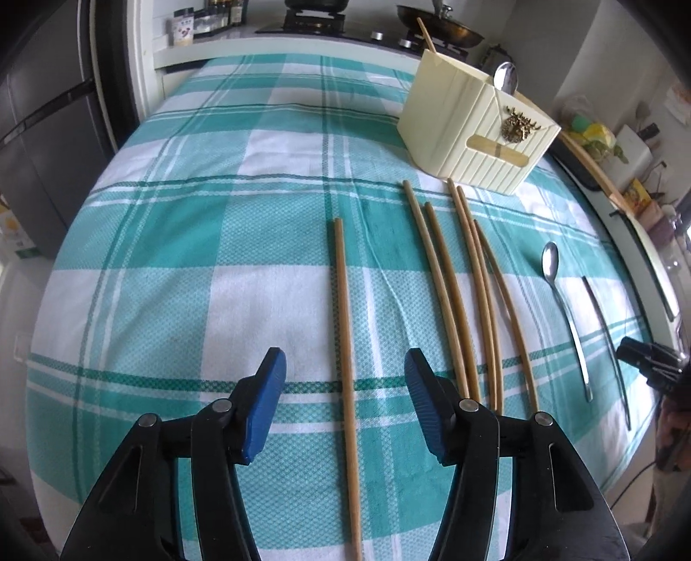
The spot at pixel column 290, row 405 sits 0.13 metres from the camera.
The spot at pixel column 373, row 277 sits 0.18 metres from the camera.
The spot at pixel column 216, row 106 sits 0.27 metres from the camera.
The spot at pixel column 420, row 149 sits 0.26 metres from the camera.
